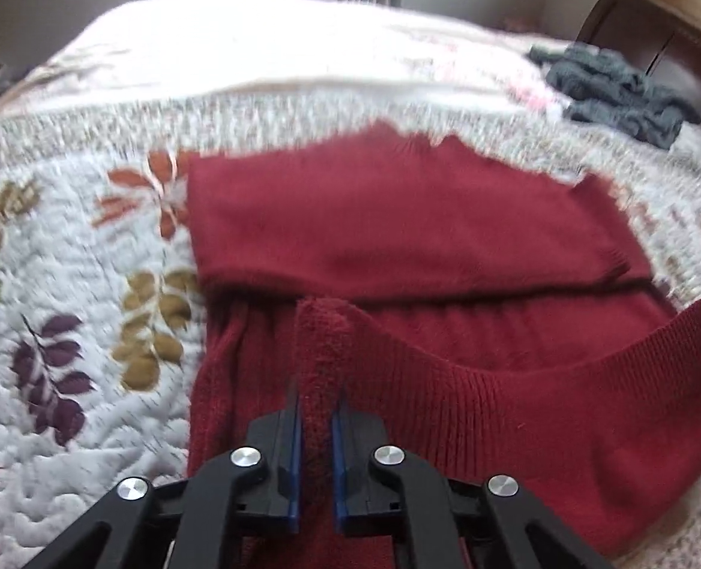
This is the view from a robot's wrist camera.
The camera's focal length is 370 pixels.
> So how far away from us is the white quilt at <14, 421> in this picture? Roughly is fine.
13 centimetres
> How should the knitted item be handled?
Grip it gently and avoid pulling hard, so the knit doesn't stretch or snag.
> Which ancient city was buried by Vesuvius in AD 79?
Pompeii was buried when Vesuvius erupted in AD 79.
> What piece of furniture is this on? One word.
Bed
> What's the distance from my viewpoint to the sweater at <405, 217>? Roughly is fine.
29 centimetres
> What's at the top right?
A crumpled dark grey cloth
